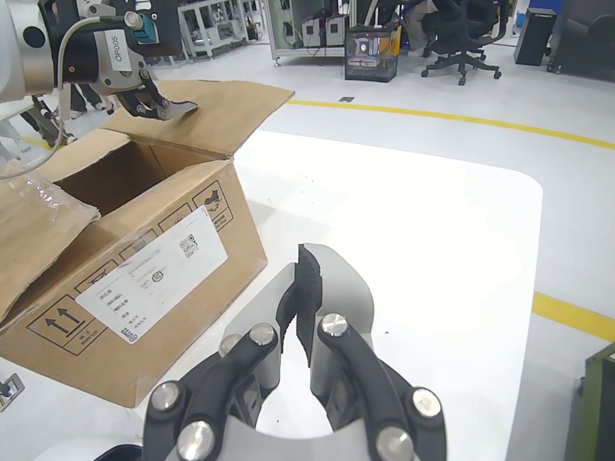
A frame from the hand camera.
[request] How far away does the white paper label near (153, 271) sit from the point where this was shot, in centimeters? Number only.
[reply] 23.5
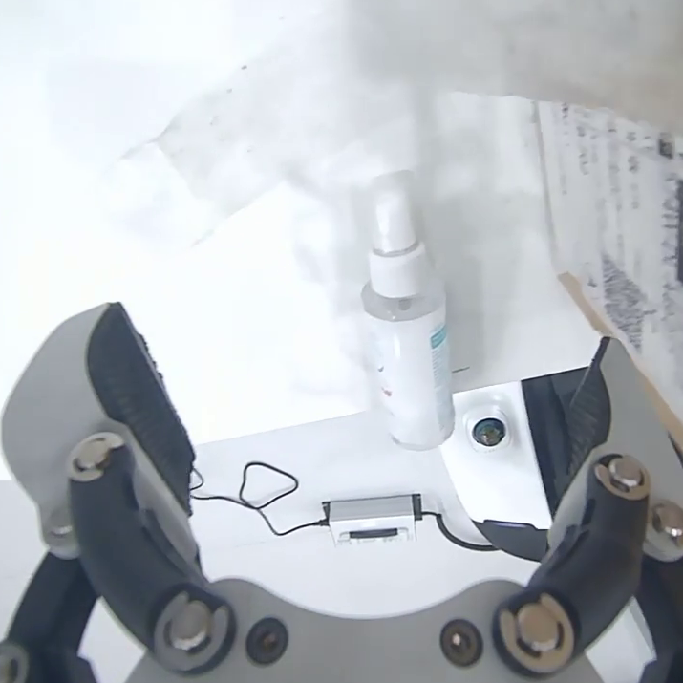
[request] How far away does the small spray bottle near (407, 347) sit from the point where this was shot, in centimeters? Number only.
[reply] 21.0
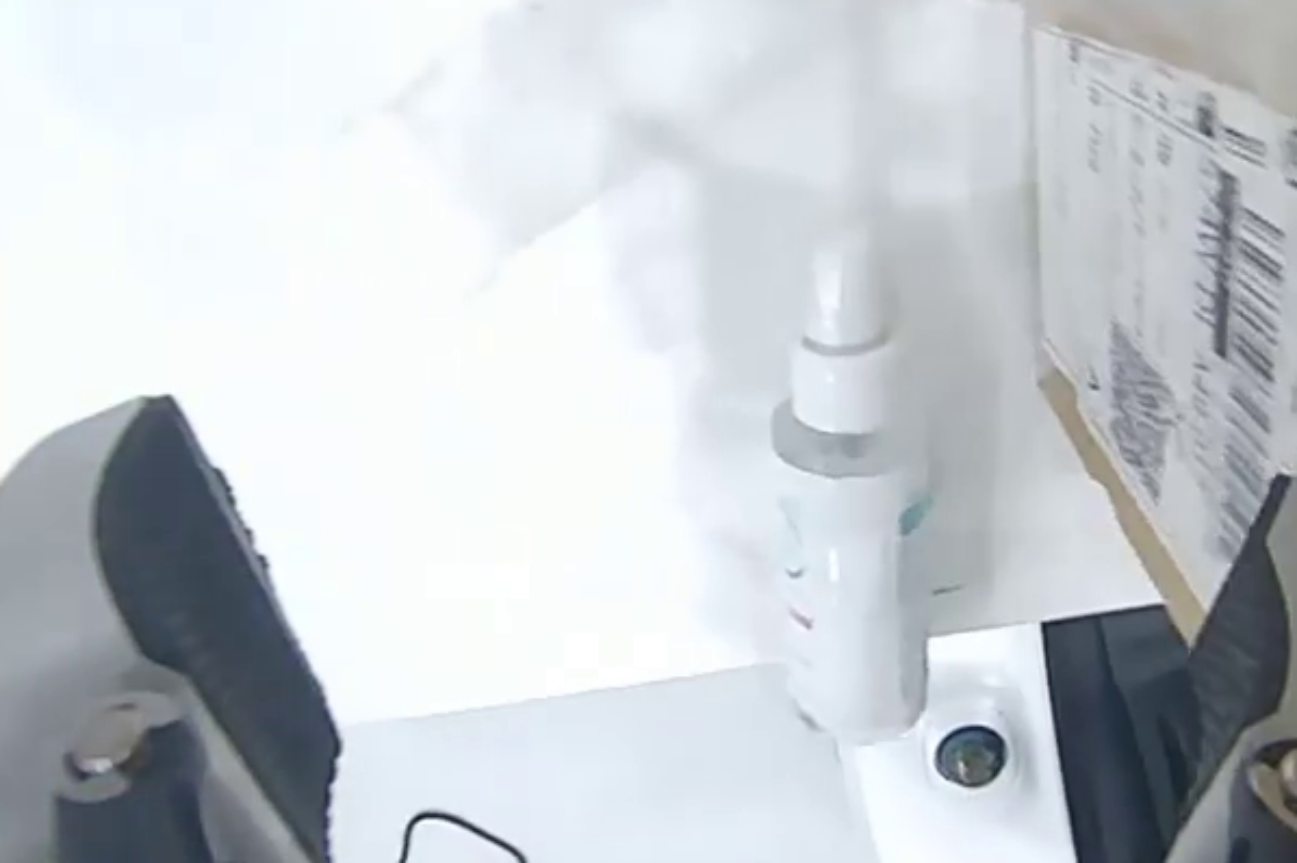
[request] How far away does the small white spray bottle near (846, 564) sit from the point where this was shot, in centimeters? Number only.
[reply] 25.4
